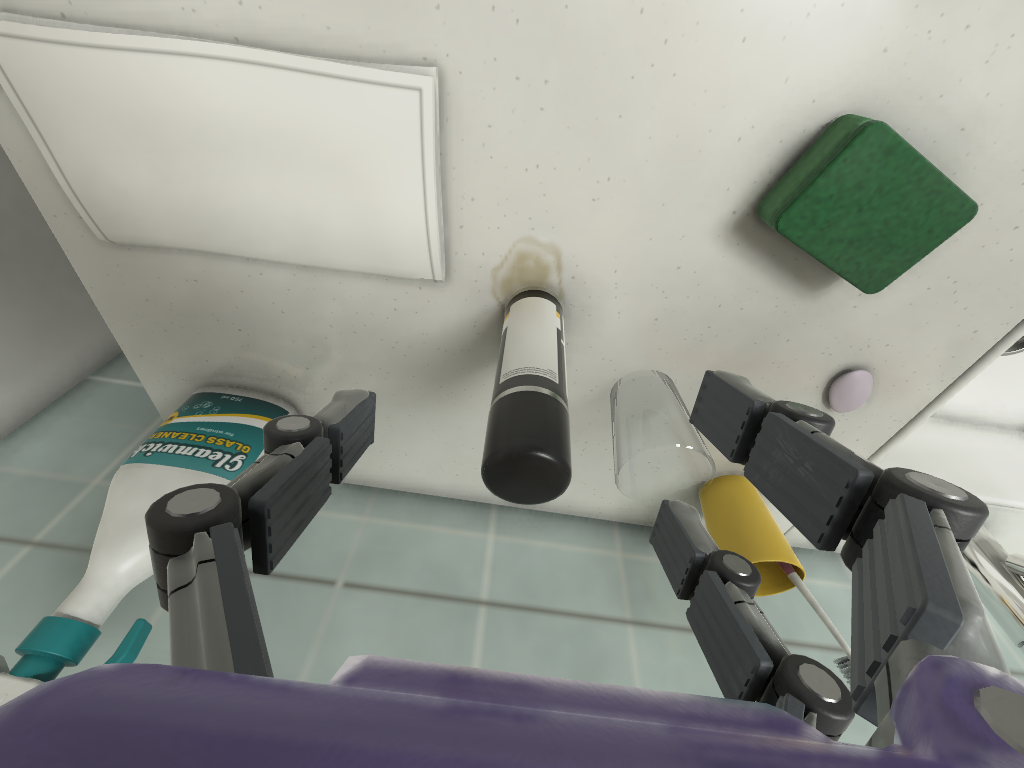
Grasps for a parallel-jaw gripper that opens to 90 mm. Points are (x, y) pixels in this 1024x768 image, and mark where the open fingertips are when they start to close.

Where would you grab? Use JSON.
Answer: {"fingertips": [[789, 263], [925, 135]]}

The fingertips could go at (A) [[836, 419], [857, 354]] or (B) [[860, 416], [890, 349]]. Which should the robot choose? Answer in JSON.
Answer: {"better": "A", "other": "slips"}

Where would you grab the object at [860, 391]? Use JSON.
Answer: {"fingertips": [[813, 393], [881, 384]]}

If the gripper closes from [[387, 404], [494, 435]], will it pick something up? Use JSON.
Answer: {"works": false, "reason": "finger_hits_object"}

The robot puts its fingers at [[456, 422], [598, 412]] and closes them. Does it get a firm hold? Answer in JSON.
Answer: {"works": true}

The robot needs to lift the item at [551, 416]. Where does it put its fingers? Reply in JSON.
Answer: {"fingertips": [[468, 430], [587, 437]]}

